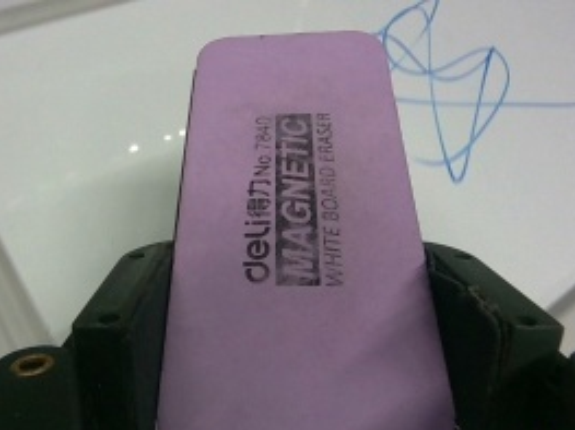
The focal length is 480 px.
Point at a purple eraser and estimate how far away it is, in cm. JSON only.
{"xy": [304, 387], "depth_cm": 8.1}
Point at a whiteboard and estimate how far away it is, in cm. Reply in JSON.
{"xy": [554, 92], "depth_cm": 24.4}
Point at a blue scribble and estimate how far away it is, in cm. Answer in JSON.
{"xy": [475, 70], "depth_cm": 24.5}
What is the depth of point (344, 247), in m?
0.092
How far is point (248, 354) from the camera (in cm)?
8.4
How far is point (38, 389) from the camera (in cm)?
6.3
